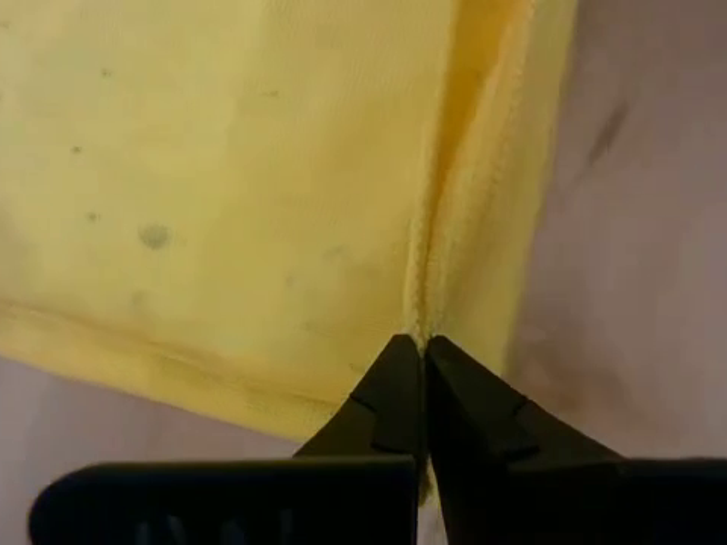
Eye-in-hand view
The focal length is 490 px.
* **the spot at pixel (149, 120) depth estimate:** 171 mm
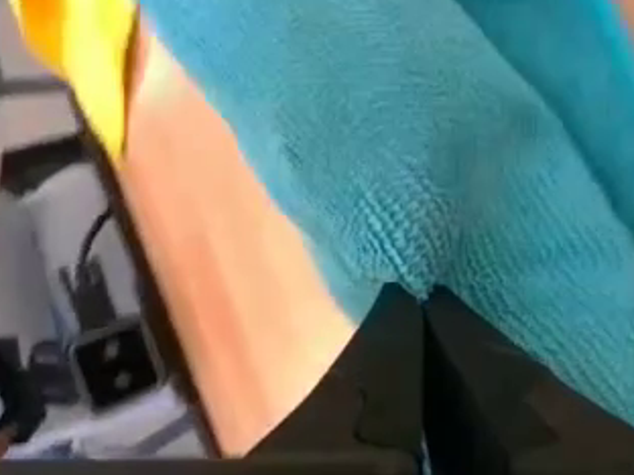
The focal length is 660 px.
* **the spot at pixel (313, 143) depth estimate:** 114 mm
